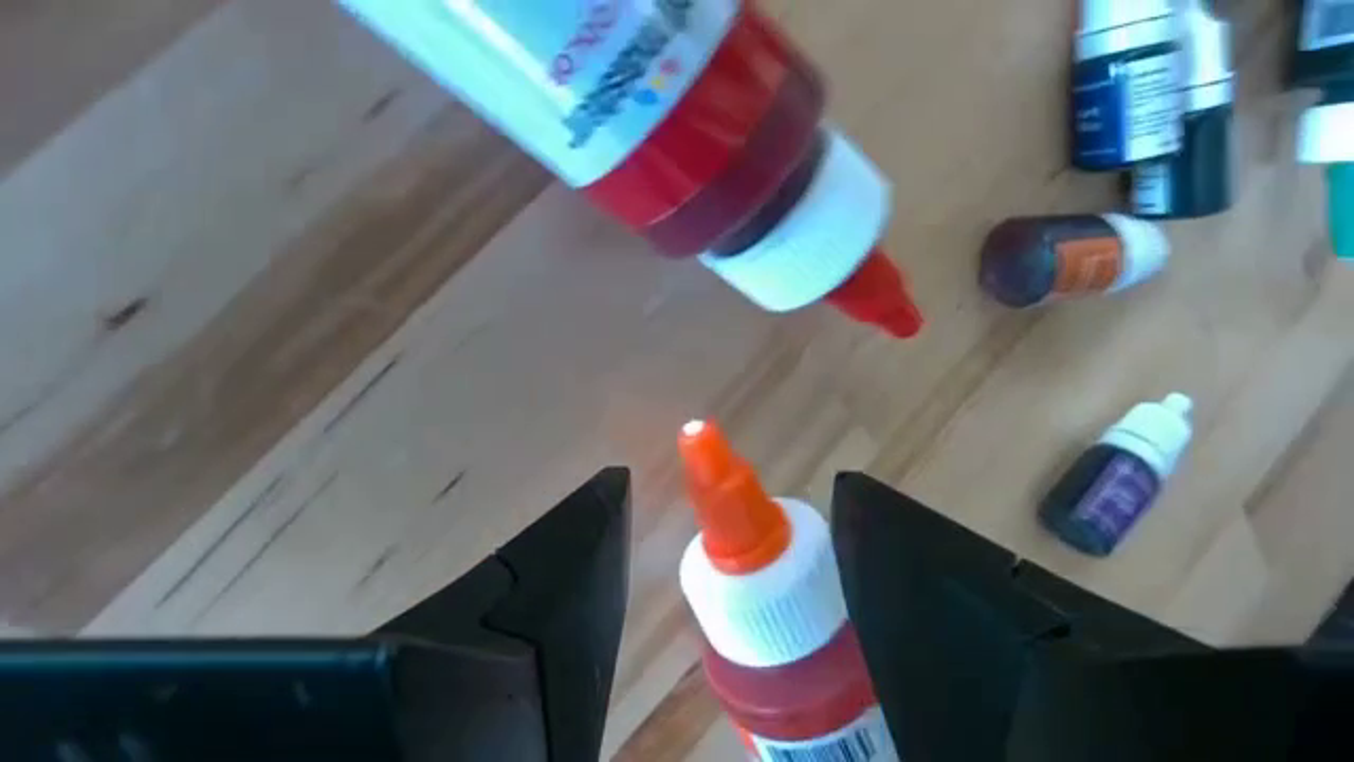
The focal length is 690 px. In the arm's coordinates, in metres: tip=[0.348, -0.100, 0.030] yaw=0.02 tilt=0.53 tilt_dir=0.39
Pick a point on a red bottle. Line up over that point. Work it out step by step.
Red bottle: pixel (788, 674)
Where the gripper would land: (744, 505)
Gap right in the image ≈ 0.001 m
Gap up in the image ≈ -0.023 m
Image right, in the arm's axes = (cos(yaw), sin(yaw)) = (cos(0.02), sin(0.02)) = (1.000, 0.020)
Image up, in the arm's axes = (-sin(yaw), cos(yaw)) = (-0.020, 1.000)
Move = gap right * image right + gap up * image up = 0.001 * (1.000, 0.020) + (-0.023) * (-0.020, 1.000) = (0.001, -0.023) m
Goal = tip + move = (0.348, -0.100) + (0.001, -0.023) = (0.349, -0.123) m
Distance to move = sqrt(0.001^2 + (-0.023)^2) = 0.023 m
Already lined up (within 0.02 m)? 0.023 >= 0.02, so no
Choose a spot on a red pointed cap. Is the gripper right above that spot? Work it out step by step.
Red pointed cap: pixel (872, 297)
Where the gripper would land: (744, 505)
Gap right in the image ≈ 0.023 m
Gap up in the image ≈ 0.033 m
Image right, in the arm's axes = (cos(yaw), sin(yaw)) = (cos(0.02), sin(0.02)) = (1.000, 0.020)
Image up, in the arm's axes = (-sin(yaw), cos(yaw)) = (-0.020, 1.000)
Move = gap right * image right + gap up * image up = 0.023 * (1.000, 0.020) + 0.033 * (-0.020, 1.000) = (0.022, 0.033) m
Goal = tip + move = (0.348, -0.100) + (0.022, 0.033) = (0.370, -0.067) m
Distance to move = sqrt(0.022^2 + 0.033^2) = 0.040 m
Lined up (within 0.02 m)? 0.040 >= 0.02, so no
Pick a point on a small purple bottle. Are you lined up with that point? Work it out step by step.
Small purple bottle: pixel (1103, 496)
Where the gripper would land: (744, 505)
Gap right in the image ≈ 0.105 m
Gap up in the image ≈ -0.017 m
Image right, in the arm's axes = (cos(yaw), sin(yaw)) = (cos(0.02), sin(0.02)) = (1.000, 0.020)
Image up, in the arm's axes = (-sin(yaw), cos(yaw)) = (-0.020, 1.000)
Move = gap right * image right + gap up * image up = 0.105 * (1.000, 0.020) + (-0.017) * (-0.020, 1.000) = (0.105, -0.015) m
Goal = tip + move = (0.348, -0.100) + (0.105, -0.015) = (0.453, -0.115) m
Distance to move = sqrt(0.105^2 + (-0.015)^2) = 0.106 m
Lined up (within 0.02 m)? 0.106 >= 0.02, so no
